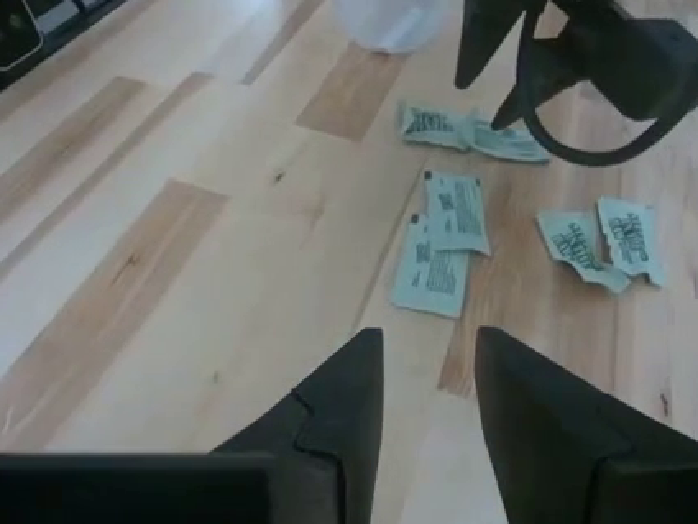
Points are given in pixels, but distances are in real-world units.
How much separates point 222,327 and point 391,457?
97 millimetres

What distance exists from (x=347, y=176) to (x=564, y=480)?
0.267m

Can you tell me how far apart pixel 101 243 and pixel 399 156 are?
0.580 ft

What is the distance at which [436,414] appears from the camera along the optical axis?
0.229 m

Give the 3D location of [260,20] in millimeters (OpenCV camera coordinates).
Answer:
(-70, -192, 426)

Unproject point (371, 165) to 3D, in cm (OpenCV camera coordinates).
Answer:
(1.5, -5.9, 32.7)

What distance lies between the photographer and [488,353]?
3.66 inches

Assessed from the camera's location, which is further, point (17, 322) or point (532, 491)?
point (17, 322)

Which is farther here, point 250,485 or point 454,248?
point 454,248

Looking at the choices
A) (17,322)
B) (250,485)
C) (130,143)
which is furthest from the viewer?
(130,143)

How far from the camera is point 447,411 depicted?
0.230 metres

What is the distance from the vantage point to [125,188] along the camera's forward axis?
306 millimetres

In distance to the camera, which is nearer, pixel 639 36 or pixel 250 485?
pixel 250 485

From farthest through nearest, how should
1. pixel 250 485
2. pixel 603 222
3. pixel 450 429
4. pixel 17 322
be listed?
pixel 603 222, pixel 17 322, pixel 450 429, pixel 250 485

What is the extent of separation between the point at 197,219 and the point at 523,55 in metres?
0.196

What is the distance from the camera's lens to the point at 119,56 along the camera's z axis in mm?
387

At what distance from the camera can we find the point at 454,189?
31.1 centimetres

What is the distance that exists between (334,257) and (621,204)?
0.178 meters

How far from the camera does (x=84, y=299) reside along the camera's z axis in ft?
0.853

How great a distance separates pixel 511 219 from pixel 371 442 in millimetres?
245

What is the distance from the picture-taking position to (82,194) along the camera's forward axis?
0.302 meters

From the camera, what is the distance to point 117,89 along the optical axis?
0.362 metres

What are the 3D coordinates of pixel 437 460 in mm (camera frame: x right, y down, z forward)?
(37, 81, 217)
